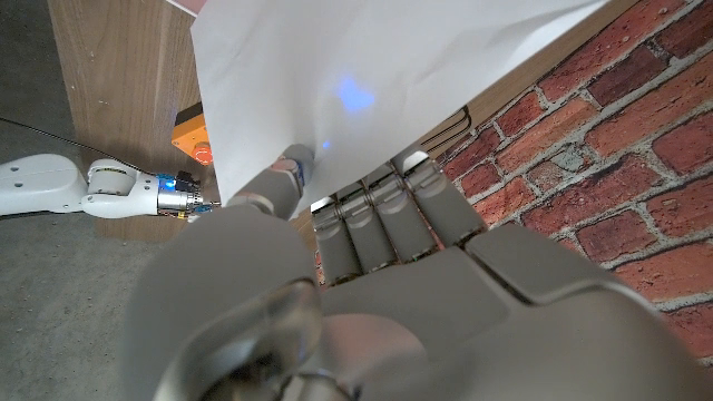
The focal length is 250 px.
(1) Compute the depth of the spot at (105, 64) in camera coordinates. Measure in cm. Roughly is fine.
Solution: roughly 34 centimetres
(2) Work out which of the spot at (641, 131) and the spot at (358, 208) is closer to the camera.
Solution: the spot at (358, 208)
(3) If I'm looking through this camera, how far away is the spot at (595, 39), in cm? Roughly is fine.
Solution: roughly 46 centimetres
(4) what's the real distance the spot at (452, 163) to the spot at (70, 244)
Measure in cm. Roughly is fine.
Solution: roughly 101 centimetres
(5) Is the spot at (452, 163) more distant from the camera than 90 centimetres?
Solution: no
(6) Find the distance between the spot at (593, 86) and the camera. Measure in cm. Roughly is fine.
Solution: roughly 46 centimetres
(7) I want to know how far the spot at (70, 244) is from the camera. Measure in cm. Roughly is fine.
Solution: roughly 64 centimetres
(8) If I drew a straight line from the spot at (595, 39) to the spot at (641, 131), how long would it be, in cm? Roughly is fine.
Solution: roughly 19 centimetres
